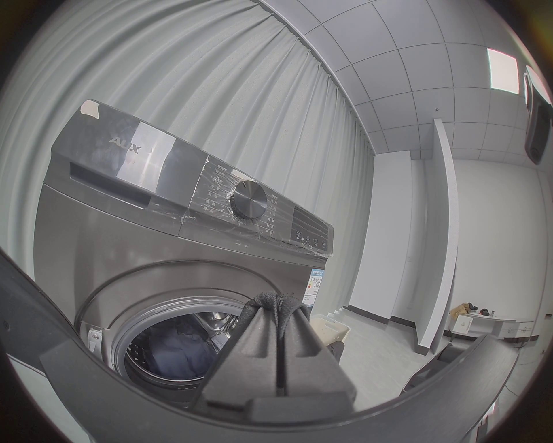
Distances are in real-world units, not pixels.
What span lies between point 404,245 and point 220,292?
2.627 metres

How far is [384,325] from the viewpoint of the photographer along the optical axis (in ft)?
5.167

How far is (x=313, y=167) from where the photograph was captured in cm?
120.8

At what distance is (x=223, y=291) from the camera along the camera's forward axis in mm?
231

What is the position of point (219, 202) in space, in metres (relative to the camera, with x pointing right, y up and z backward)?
(-0.080, 0.026, -0.202)

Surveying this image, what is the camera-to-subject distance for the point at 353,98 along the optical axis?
5.184 feet

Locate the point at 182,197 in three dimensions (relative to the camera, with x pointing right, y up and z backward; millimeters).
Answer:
(-117, 30, -167)

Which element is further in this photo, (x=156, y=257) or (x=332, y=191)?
(x=332, y=191)

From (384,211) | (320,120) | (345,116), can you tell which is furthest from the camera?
(384,211)

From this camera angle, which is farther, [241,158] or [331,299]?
[331,299]

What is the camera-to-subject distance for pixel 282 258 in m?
0.293

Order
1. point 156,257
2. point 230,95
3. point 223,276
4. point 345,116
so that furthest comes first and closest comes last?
1. point 345,116
2. point 230,95
3. point 223,276
4. point 156,257

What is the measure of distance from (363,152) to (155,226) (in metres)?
2.731

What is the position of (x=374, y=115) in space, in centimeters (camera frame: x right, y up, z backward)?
(149.3, 160.7, -171.3)

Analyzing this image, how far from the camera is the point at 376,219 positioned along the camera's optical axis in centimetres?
221.9

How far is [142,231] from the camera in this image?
0.145 meters

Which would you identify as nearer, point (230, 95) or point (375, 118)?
point (230, 95)

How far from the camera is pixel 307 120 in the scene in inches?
45.43

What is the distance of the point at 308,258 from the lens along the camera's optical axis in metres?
0.350

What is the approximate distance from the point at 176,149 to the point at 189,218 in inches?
3.73

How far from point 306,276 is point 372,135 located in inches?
114.97

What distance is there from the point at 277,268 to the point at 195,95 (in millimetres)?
903

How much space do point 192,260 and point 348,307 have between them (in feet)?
8.680
